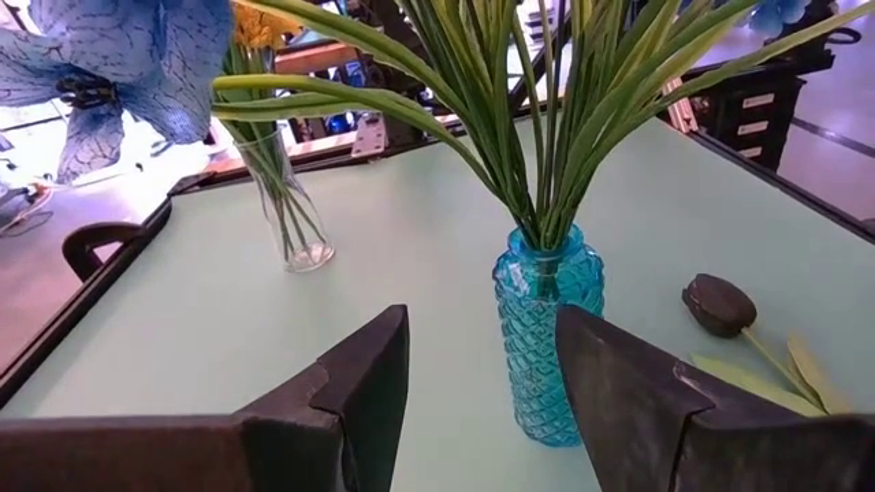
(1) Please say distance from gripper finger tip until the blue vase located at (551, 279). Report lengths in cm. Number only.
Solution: 8.5
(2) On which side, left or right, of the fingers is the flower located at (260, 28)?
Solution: left
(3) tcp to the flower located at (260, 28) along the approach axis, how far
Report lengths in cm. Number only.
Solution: 26.8
